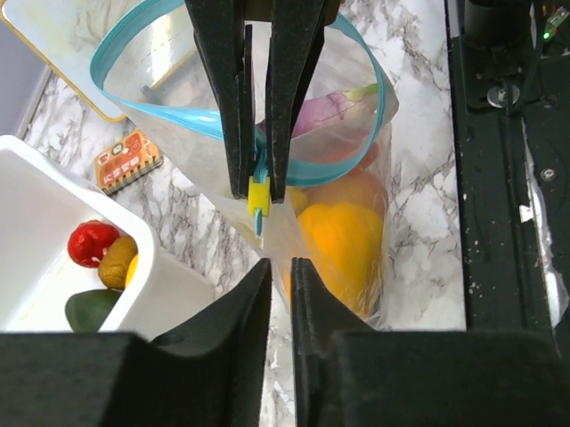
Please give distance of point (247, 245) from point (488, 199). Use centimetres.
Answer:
25.6 cm.
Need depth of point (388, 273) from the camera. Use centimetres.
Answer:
36.8 cm.
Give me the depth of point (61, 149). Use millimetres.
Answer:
645 mm.
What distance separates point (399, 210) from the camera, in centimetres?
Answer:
38.9 cm.
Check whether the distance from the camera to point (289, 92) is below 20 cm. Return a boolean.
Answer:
True
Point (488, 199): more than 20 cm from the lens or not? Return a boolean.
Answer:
True
